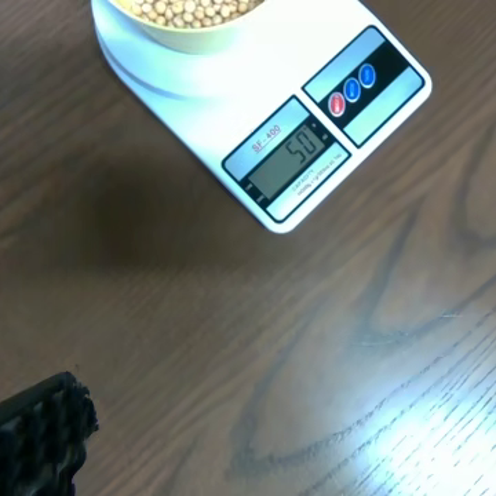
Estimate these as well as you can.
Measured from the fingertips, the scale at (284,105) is 23.4 cm away.
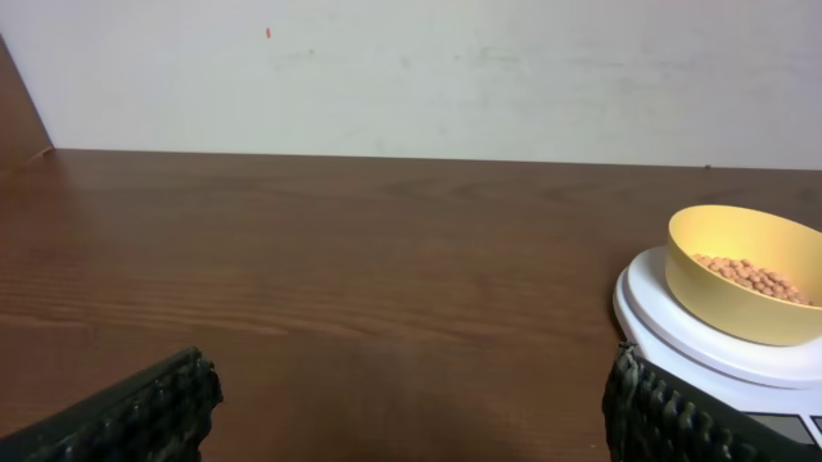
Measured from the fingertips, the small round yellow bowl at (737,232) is 34.7 cm away.
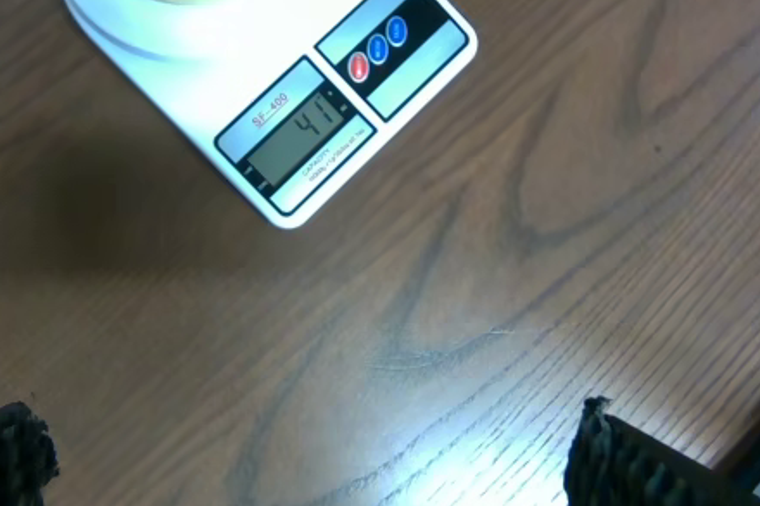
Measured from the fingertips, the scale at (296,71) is 23.4 cm away.
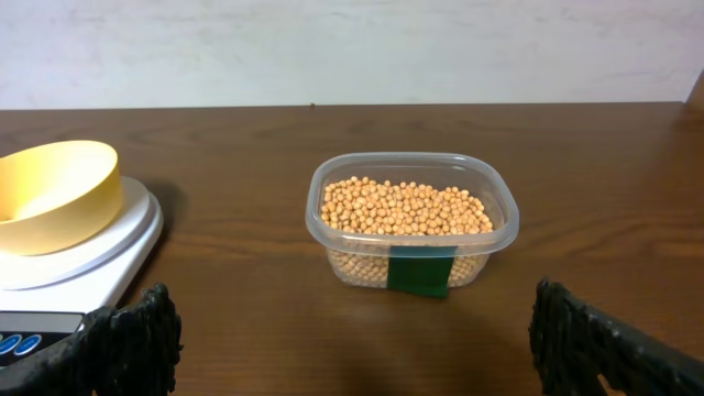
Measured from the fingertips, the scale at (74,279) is 29.2 cm away.
